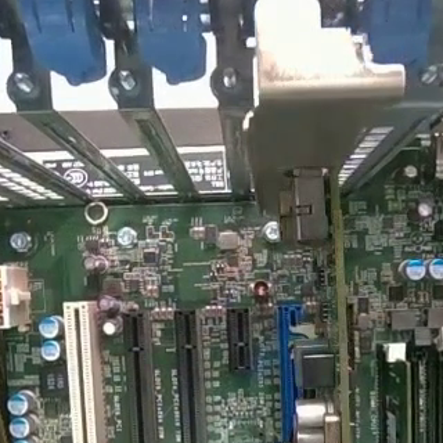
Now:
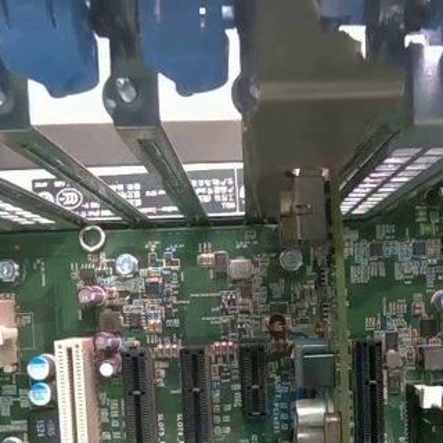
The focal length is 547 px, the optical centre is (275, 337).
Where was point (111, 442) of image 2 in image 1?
[113, 394]
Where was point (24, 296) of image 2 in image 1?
[36, 265]
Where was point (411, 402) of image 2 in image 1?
[380, 359]
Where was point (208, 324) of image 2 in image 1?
[199, 290]
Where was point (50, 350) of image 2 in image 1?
[59, 312]
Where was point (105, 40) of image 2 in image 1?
[111, 41]
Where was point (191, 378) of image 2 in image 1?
[184, 336]
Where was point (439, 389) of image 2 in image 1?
[402, 345]
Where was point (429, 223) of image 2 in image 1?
[396, 200]
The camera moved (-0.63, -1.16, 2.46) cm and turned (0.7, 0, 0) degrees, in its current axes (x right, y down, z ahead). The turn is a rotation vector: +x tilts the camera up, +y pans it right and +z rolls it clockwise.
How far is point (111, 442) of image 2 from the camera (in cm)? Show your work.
Match in image 1: (113, 394)
Lens distortion: small
Without the rotation = (113, 394) rotated by (-0.7, 0, 0) degrees = (113, 401)
Disparity in y = 401 - 442 = -41 px
Pixels from centre = 401 - 337 = 64 px
Depth = (focal length × move down - pixels from centre × move ahead) / disparity = (547 × (-1.16) - 64 × 2.46) / (-41) = (-634.52 - 157.44) / (-41) = -791.96 / (-41) = 19.3 cm
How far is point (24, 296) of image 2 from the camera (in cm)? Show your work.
Match in image 1: (36, 265)
Lens distortion: small
Without the rotation = (36, 265) rotated by (-0.7, 0, 0) degrees = (36, 272)
Disparity in y = 272 - 296 = -24 px
Pixels from centre = 272 - 337 = -65 px
Depth = (focal length × move down - pixels from centre × move ahead) / disparity = (547 × (-1.16) - (-65) × 2.46) / (-24) = (-634.52 - (-159.9)) / (-24) = -474.62 / (-24) = 19.8 cm
